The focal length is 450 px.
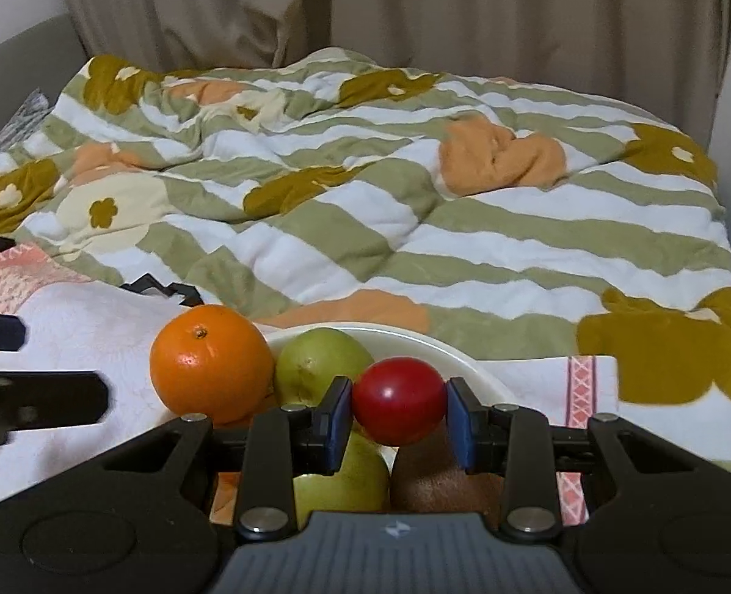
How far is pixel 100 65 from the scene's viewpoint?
992 millimetres

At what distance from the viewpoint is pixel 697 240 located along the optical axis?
0.520 meters

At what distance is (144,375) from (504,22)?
1.181 meters

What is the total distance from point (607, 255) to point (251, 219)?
534 millimetres

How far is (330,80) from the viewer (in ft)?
3.379

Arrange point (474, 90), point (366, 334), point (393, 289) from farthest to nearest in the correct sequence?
1. point (474, 90)
2. point (393, 289)
3. point (366, 334)

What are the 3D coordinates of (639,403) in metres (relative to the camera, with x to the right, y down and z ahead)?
(0.221, 0.089, 0.317)

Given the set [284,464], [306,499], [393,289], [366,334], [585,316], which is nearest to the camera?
[284,464]

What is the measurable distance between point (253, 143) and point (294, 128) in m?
0.122

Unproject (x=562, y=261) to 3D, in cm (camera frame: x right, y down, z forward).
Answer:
(25.4, -4.5, 55.3)

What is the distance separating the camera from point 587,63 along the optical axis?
1.009 m

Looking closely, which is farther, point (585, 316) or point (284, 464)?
point (585, 316)

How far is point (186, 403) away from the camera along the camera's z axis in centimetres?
18.9

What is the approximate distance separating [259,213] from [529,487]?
68.5 centimetres

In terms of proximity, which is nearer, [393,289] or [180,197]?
[393,289]

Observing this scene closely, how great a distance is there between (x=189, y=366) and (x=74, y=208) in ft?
2.544

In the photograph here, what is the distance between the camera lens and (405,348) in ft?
0.756

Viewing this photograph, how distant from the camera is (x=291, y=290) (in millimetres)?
562

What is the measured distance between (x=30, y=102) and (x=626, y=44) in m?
1.882

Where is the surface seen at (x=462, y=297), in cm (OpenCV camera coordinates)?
(10.6, 0.0, 49.2)

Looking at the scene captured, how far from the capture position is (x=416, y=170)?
666 mm

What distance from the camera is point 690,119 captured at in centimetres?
89.9

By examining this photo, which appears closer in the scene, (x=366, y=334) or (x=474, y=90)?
(x=366, y=334)
